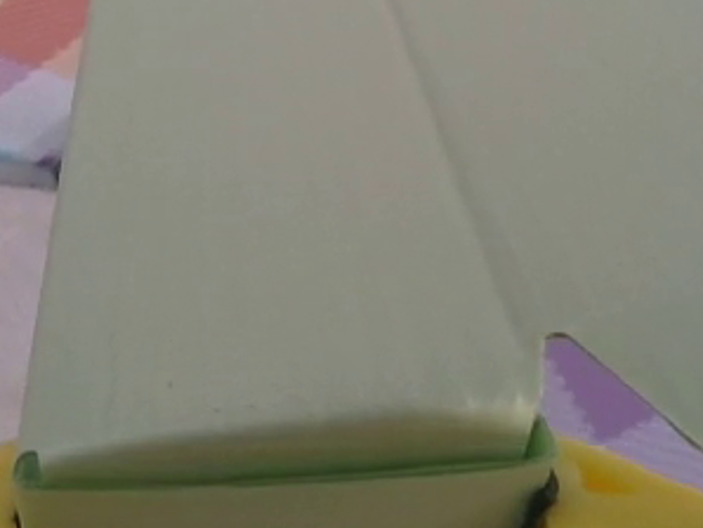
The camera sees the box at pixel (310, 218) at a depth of 0.08 metres.
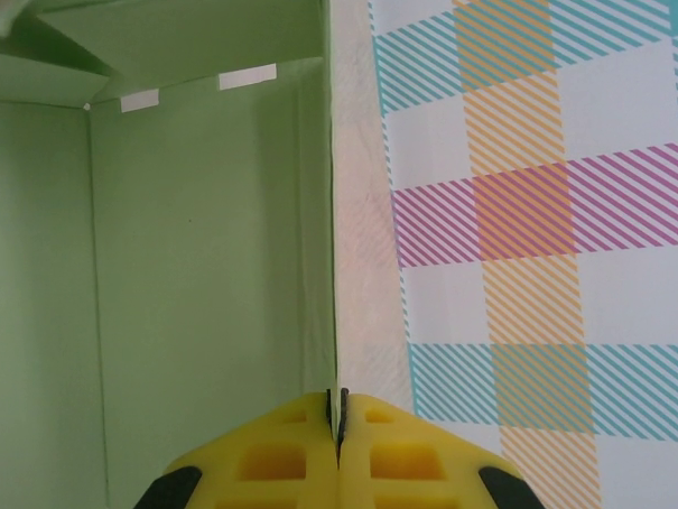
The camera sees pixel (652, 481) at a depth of 0.41 metres.
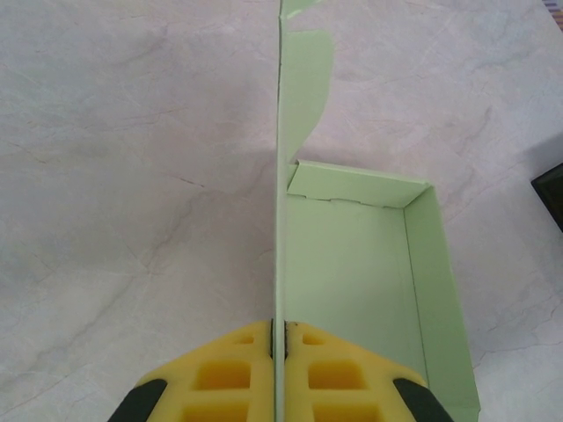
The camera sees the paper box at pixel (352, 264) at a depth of 0.27 metres.
